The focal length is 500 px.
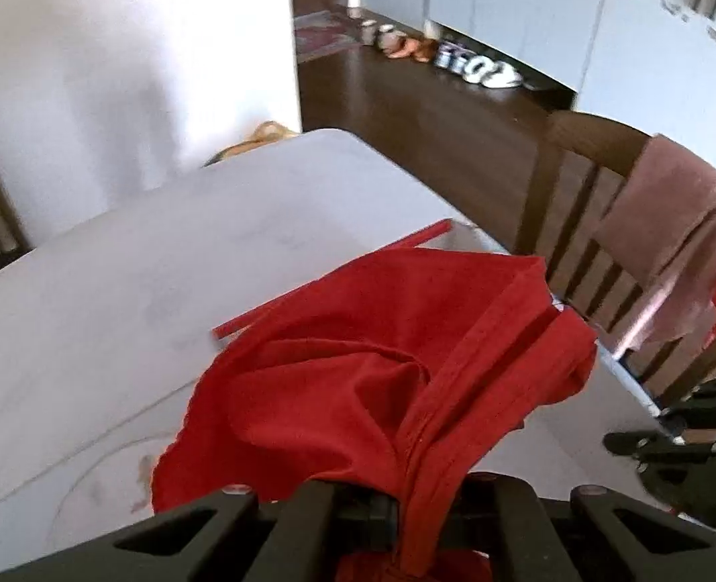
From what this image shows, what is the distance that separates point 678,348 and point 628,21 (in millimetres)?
1419

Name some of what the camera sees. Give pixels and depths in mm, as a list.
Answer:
- bench [49, 315]: 483 mm

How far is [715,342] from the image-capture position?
0.651 meters

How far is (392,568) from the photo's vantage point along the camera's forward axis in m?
0.096

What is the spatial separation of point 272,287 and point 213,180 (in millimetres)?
202

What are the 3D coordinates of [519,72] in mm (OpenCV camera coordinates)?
(756, -1083, 2202)

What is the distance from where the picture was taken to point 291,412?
0.392 feet

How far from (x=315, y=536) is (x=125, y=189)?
4.567ft

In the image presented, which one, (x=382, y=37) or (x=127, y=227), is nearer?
(x=127, y=227)

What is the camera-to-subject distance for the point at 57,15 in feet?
2.817

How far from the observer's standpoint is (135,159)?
48.52 inches

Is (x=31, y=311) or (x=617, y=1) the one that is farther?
(x=617, y=1)

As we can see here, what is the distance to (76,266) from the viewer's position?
0.526 m

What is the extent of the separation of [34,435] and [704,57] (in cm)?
200.2

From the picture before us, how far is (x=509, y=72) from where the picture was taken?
7.221 feet

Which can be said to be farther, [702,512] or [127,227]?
[127,227]

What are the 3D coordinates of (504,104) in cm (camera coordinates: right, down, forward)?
(66.0, -88.4, 217.1)

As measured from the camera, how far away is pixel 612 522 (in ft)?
0.232
